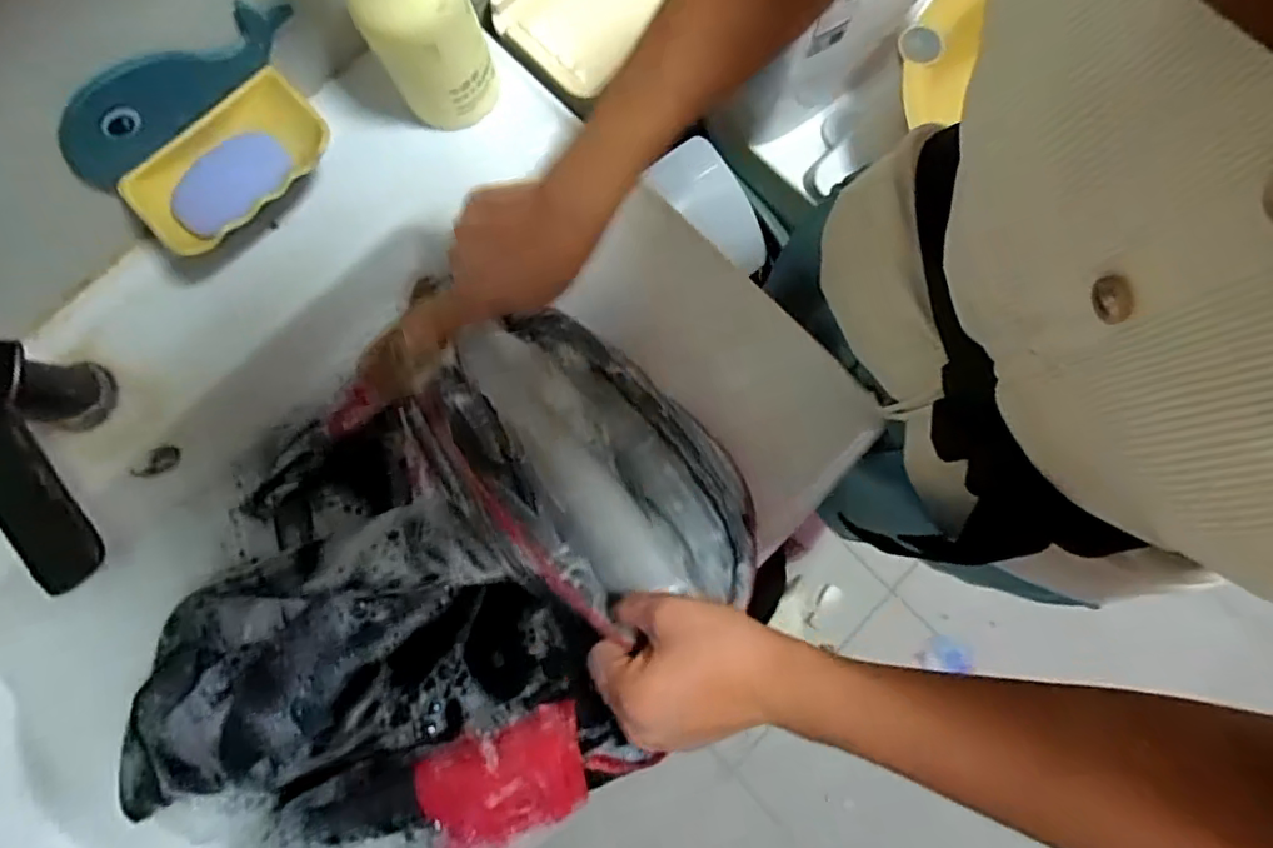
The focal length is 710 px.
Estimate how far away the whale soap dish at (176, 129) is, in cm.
44.5
